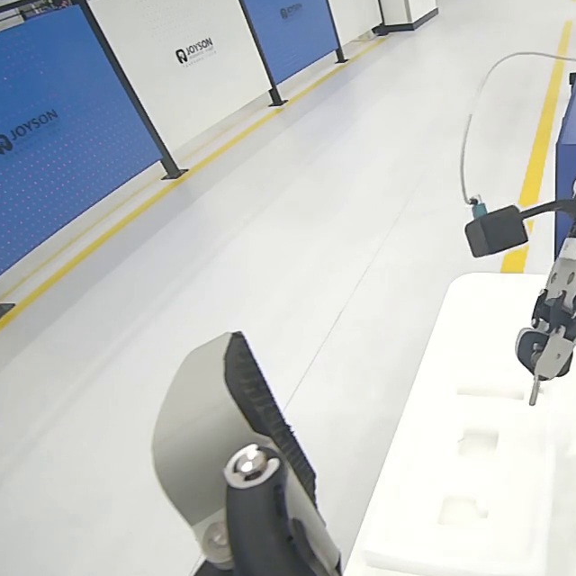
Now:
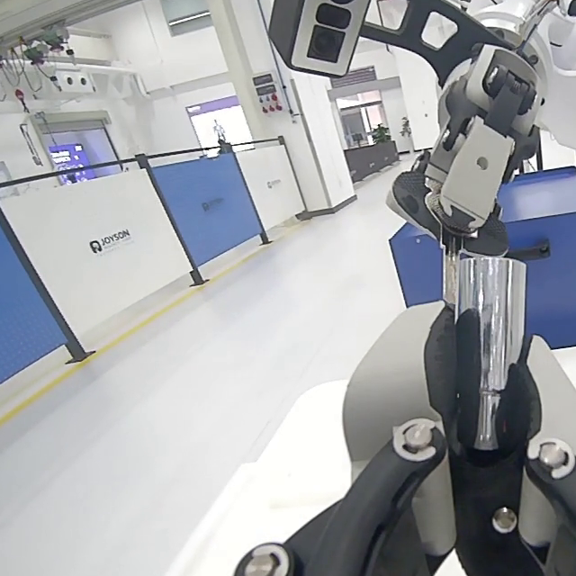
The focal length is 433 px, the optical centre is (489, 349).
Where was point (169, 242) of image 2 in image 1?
[250, 54]
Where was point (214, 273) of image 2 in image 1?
[292, 93]
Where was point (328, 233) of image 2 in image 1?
[406, 56]
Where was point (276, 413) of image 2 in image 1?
[372, 262]
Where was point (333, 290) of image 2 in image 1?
[418, 132]
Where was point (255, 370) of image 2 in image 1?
[347, 213]
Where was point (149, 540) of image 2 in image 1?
[273, 362]
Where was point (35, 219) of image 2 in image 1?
[124, 22]
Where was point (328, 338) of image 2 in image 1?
[417, 190]
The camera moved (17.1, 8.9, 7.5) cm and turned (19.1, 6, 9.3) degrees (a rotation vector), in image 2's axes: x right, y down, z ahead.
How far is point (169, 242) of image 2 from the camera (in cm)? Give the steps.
Match in image 1: (250, 54)
Lens distortion: too large to triangulate
Estimated depth ≈ 377.5 cm
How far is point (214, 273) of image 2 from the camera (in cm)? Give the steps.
Match in image 1: (292, 93)
Lens distortion: too large to triangulate
Estimated depth ≈ 432.5 cm
